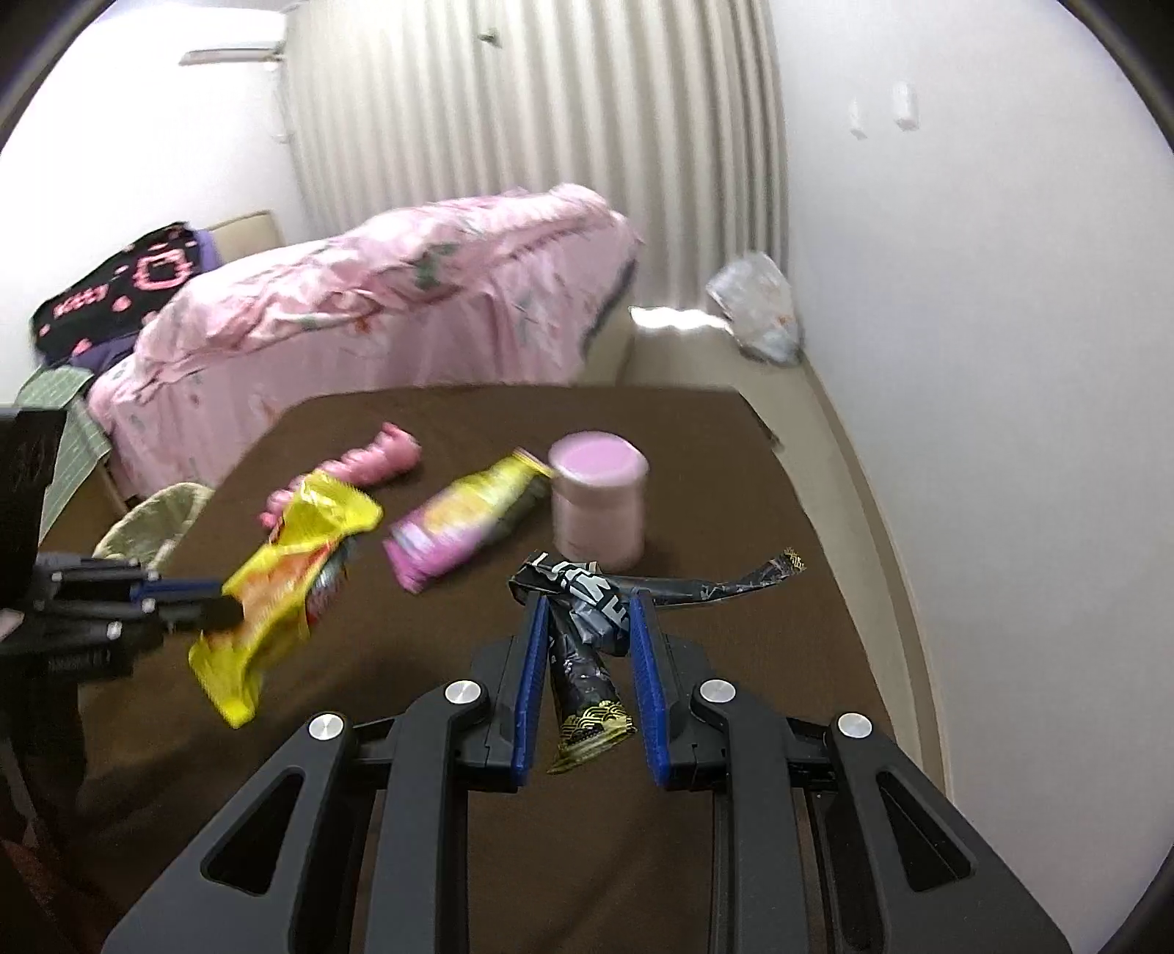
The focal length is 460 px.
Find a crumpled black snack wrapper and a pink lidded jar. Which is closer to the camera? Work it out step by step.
Crumpled black snack wrapper: at (588, 631), depth ≈ 11.6 cm
Pink lidded jar: at (599, 506), depth ≈ 25.2 cm
Depths: 11.6 < 25.2
Closer: crumpled black snack wrapper
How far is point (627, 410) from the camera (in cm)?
44.5
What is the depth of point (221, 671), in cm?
14.0
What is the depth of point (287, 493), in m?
0.306
